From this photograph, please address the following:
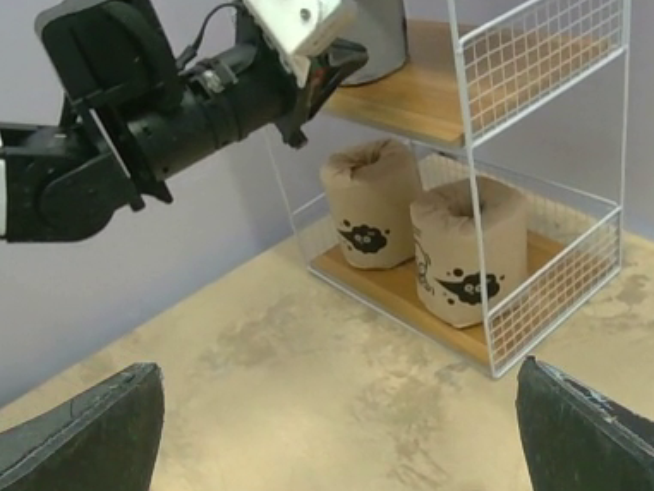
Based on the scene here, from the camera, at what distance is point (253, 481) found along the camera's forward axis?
597mm

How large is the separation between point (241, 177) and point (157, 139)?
17.74 inches

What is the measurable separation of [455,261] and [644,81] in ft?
0.86

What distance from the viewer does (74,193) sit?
0.41 meters

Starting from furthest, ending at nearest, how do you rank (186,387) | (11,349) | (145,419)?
(11,349)
(186,387)
(145,419)

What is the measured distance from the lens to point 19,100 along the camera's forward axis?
0.70m

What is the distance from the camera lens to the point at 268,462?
60.9cm

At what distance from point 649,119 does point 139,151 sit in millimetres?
509

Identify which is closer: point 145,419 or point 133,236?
point 145,419

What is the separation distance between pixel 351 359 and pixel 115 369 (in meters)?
0.28

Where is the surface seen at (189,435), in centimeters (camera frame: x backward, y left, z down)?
(-66.3, 13.7, 18.9)

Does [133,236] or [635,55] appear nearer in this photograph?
[635,55]

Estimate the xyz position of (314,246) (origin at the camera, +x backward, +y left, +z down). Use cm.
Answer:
(-88.0, 1.5, 0.2)

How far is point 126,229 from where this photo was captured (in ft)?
2.69

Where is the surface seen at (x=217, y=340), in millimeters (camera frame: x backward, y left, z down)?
(-770, 125, 109)

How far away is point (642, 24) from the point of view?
0.64 meters

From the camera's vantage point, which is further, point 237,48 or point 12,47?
point 12,47

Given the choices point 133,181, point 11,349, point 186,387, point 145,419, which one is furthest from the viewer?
point 11,349

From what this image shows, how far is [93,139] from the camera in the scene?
0.42m

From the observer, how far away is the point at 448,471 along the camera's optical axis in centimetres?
55.4

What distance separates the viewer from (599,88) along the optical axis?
71.2 cm

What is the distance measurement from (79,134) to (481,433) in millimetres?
400

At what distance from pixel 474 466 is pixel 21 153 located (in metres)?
0.41
